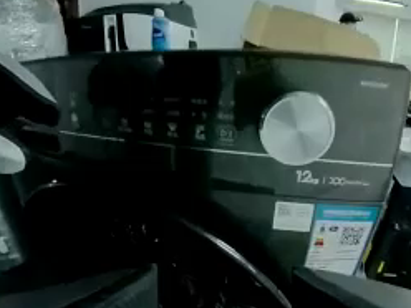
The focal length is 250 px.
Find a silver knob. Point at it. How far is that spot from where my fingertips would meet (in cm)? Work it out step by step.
Where the fingertips would meet: pixel (206, 263), depth ≈ 10.7 cm
Silver knob: pixel (296, 128), depth ≈ 20.6 cm
Ahead = object depth - fingertip depth = 20.6 - 10.7 = 9.9 cm
Right of the fingertips ≈ 6.9 cm
Down from the fingertips ≈ -6.8 cm
Distance = √(ahead² + right² + down²) = √(9.9² + 6.9² + (-6.8)²) = 13.9 cm
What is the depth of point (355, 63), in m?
0.197
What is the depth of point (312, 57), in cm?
20.4
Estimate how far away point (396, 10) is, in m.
4.248
